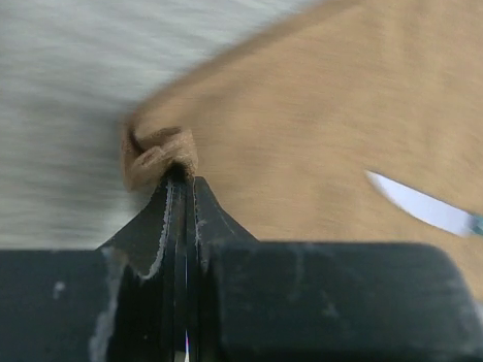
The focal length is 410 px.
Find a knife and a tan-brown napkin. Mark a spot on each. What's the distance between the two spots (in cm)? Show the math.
Knife: at (425, 207), depth: about 26.4 cm
Tan-brown napkin: at (393, 78), depth: about 24.5 cm
Offset across the image: about 8.7 cm
Depth offset = 26.4 - 24.5 = 1.9 cm
Total distance = sqrt(offset across the image^2 + depth offset^2) = sqrt(8.7^2 + 1.9^2) = 8.9 cm
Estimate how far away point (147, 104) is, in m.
0.173
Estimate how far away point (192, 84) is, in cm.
18.2
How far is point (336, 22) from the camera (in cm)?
22.7
